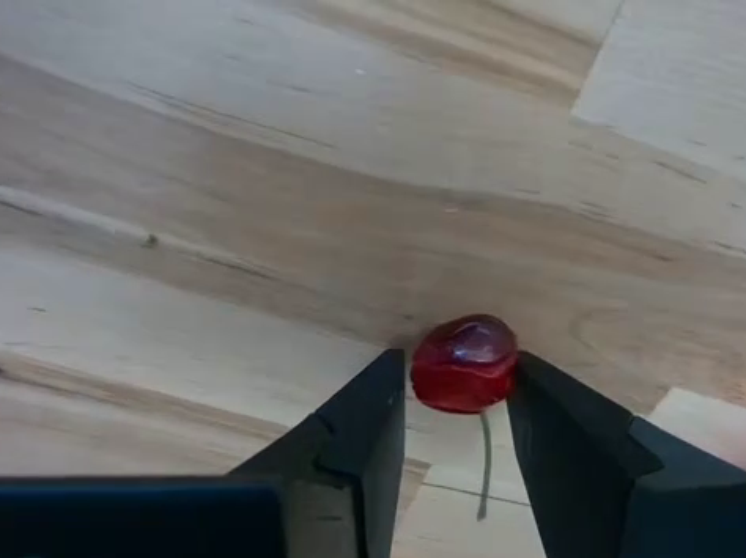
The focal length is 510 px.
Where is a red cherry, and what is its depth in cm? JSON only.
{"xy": [468, 352], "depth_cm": 9.8}
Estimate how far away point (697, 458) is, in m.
0.063
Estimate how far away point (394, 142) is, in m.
0.085
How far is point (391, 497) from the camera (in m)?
0.084
